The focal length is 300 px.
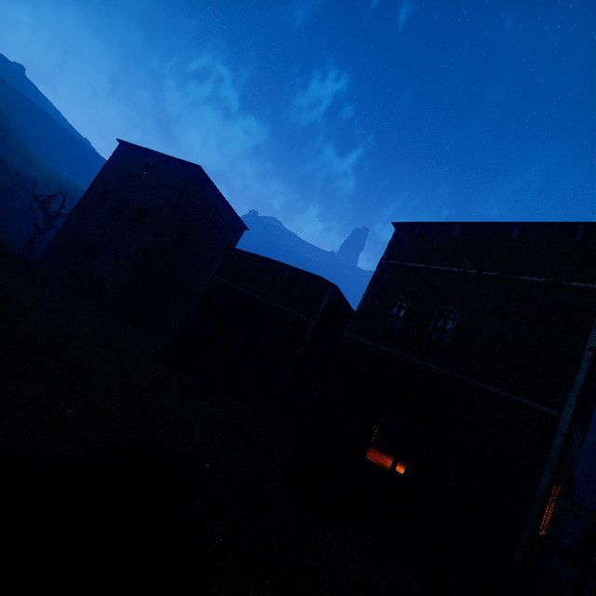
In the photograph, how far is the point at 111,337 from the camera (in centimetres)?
1298

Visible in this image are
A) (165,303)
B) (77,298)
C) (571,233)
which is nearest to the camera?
(571,233)

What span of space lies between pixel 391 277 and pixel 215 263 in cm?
1667

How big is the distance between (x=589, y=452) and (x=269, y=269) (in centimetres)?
3105

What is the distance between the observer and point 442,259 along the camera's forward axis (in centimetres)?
1252

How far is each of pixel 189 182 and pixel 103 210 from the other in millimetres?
6747

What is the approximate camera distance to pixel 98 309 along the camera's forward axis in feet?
56.6

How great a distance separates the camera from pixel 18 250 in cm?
2497

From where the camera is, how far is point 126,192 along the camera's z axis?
21.1m

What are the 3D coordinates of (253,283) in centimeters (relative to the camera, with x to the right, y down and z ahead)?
(-260, -85, 1752)

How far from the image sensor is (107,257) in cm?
1967

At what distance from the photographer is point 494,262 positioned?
36.4 ft

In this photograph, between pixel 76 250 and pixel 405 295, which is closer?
pixel 405 295

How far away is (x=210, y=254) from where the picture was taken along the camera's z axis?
24703mm

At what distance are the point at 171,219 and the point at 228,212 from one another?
573 centimetres

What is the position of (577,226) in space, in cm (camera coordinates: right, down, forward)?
(925, -236, 985)

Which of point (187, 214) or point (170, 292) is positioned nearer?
point (187, 214)

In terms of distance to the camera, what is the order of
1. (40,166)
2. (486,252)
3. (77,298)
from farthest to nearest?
(40,166) > (77,298) > (486,252)

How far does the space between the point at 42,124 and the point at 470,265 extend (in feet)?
342

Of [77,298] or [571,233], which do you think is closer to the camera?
[571,233]

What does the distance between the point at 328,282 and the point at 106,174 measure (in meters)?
19.1

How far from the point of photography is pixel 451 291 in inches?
459

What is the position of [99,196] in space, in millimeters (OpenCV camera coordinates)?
(-14428, -7400, 21625)
